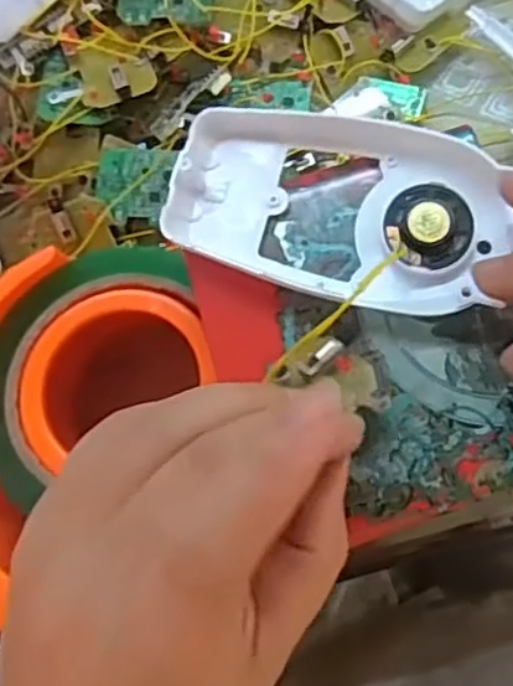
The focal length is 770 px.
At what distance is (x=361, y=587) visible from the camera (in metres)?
0.454

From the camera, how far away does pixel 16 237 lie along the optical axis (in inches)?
14.36

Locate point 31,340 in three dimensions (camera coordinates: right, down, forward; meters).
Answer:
(-0.080, -0.003, 0.293)

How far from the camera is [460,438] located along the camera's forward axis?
233 millimetres

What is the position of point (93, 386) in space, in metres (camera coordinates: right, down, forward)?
(-0.069, 0.017, 0.349)

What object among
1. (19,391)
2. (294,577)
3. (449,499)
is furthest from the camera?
(19,391)

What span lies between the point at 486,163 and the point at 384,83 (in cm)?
13.2

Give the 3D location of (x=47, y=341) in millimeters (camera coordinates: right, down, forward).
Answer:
(-74, -2, 292)

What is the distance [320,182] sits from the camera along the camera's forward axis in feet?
0.837

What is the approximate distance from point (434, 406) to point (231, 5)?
223 millimetres

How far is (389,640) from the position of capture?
39.4 centimetres

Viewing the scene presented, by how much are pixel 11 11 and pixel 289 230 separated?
0.589 feet

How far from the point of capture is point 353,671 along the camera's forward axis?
389 millimetres

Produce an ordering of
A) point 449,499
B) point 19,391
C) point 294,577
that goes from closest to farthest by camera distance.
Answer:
point 294,577 < point 449,499 < point 19,391

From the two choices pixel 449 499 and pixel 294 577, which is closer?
pixel 294 577

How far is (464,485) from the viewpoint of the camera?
23.3cm

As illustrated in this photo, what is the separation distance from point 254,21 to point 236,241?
0.146 metres

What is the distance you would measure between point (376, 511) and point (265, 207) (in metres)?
0.102

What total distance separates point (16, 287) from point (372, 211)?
0.435ft

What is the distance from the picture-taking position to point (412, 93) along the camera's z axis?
33.9cm

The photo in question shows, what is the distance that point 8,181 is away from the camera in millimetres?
363

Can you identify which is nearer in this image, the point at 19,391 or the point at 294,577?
the point at 294,577
